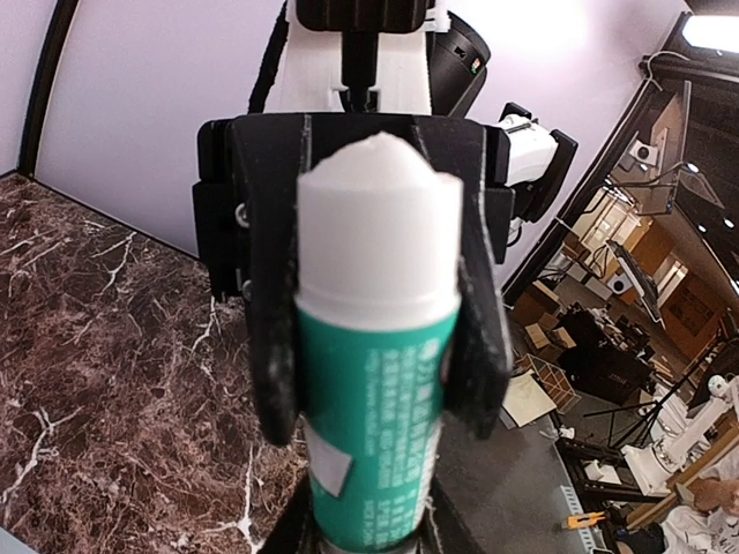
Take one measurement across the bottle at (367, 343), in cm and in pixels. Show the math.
True size ~ 1.9 cm
Edge pixels: (301, 342), (448, 345)
Size in pixels = sqrt((448 - 301)**2 + (345 - 342)**2) = 147 px
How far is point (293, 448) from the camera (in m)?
0.441
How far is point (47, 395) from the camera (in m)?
0.312
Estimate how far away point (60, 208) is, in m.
0.536
